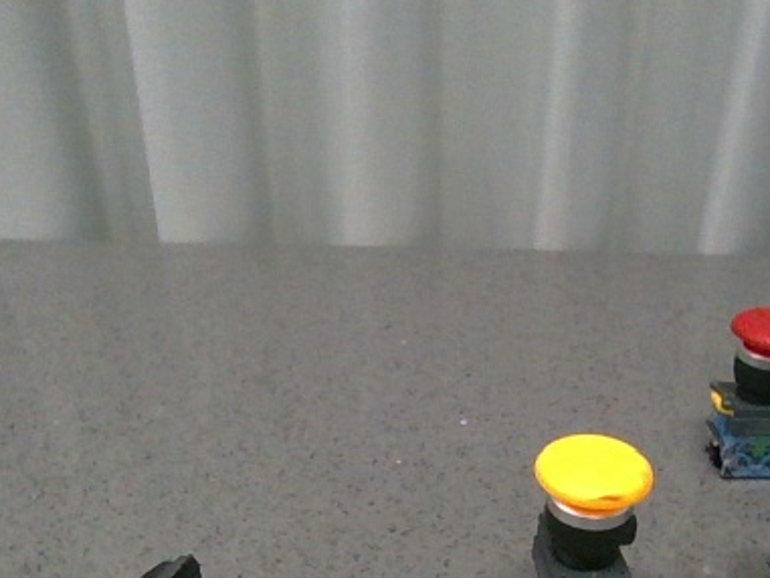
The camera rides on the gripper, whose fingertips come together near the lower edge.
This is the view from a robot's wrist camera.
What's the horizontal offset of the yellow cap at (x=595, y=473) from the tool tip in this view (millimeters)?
39 mm right
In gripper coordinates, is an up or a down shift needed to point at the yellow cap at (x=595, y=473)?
down
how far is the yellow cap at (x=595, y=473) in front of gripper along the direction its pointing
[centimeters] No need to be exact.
14 cm
